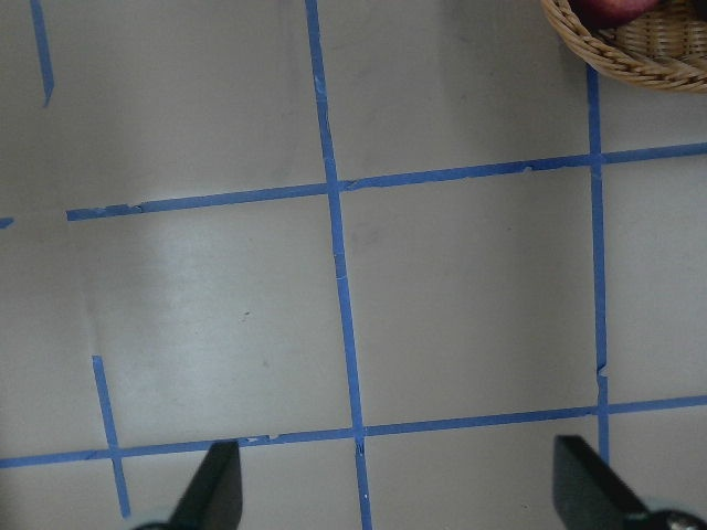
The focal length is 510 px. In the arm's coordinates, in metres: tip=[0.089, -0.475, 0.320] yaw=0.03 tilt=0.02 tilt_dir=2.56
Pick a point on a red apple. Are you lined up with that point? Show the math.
Red apple: pixel (608, 19)
Where the gripper would land: (378, 296)
Error right in the image ≈ 0.178 m
Error up in the image ≈ 0.220 m
Image right, in the arm's axes = (cos(yaw), sin(yaw)) = (cos(0.03), sin(0.03)) = (1.000, 0.030)
Image up, in the arm's axes = (-sin(yaw), cos(yaw)) = (-0.030, 1.000)
Move = error right × image right + error up × image up = 0.178 × (1.000, 0.030) + 0.220 × (-0.030, 1.000) = (0.171, 0.225) m
Goal = tip + move = (0.089, -0.475) + (0.171, 0.225) = (0.260, -0.250) m
Distance to move = √(0.171² + 0.225²) = 0.283 m
Lined up (within 0.02 m)? 0.283 ≥ 0.02, so no
